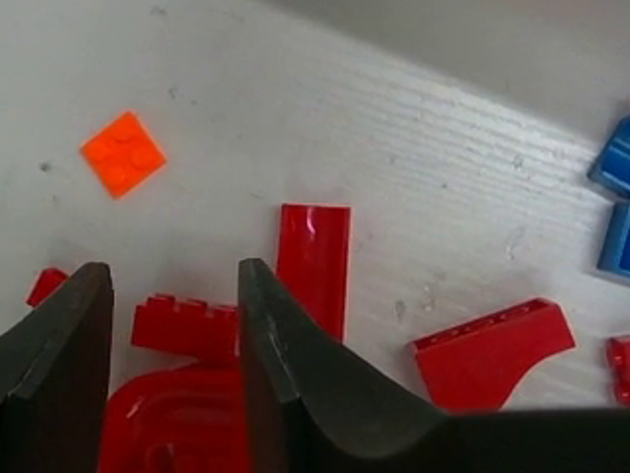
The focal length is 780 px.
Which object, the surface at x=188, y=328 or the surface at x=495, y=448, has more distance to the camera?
The surface at x=188, y=328
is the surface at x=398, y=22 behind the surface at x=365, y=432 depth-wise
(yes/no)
Yes
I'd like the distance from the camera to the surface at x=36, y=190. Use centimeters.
19.0 centimetres
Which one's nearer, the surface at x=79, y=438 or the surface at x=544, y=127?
The surface at x=79, y=438
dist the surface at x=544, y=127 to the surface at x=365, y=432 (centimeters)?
13.0 centimetres
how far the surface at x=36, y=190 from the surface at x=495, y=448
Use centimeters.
17.5 centimetres
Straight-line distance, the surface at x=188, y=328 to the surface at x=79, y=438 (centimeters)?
6.8 centimetres
